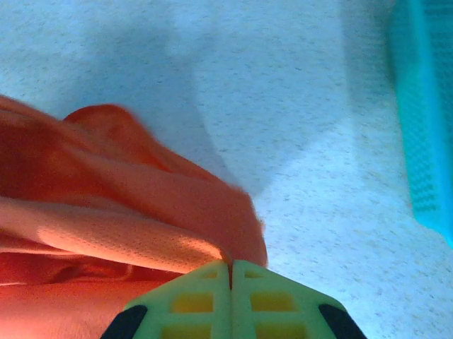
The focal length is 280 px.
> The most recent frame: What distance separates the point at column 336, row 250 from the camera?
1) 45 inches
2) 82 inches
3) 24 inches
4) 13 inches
4
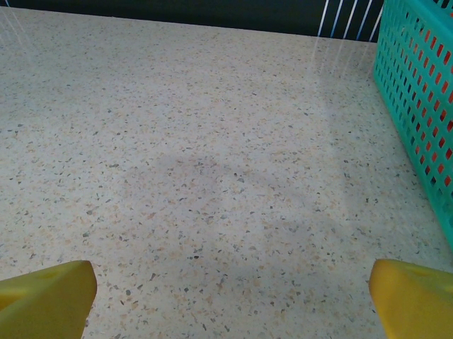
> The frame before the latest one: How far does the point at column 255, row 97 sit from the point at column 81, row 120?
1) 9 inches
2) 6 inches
1
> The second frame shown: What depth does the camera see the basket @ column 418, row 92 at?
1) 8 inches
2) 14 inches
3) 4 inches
1
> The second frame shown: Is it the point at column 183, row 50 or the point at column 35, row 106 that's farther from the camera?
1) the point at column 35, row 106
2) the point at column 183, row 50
2
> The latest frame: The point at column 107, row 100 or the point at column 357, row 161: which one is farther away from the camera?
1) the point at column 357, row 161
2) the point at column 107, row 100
2
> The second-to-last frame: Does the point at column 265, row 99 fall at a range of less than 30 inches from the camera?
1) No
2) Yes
2
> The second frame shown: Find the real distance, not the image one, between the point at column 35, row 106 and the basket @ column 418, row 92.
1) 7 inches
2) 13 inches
2
